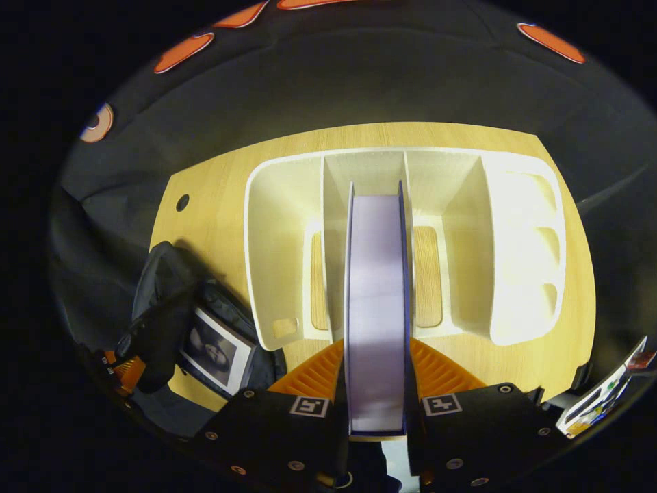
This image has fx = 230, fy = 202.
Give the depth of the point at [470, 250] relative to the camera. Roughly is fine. 9 in
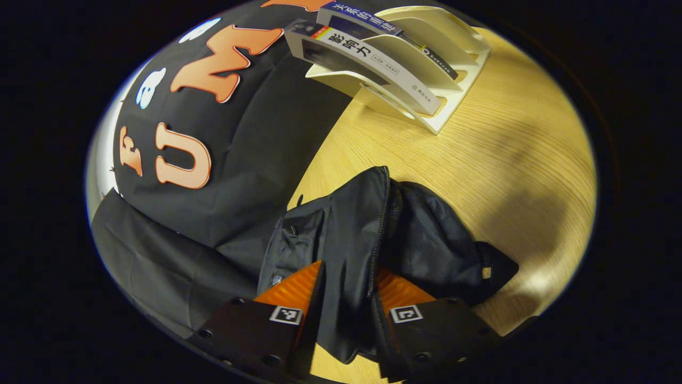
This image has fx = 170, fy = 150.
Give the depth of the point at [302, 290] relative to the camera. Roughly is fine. 4 in
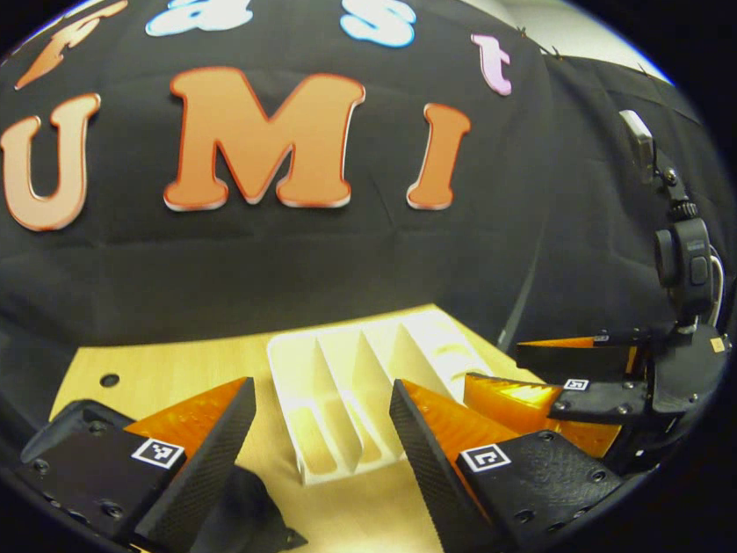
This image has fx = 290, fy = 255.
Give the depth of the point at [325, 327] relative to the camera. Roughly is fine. 31 in
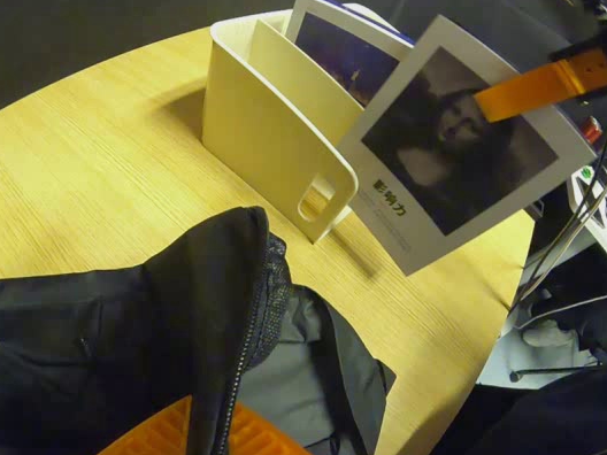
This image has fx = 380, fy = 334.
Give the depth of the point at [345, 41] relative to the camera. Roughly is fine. 15 in
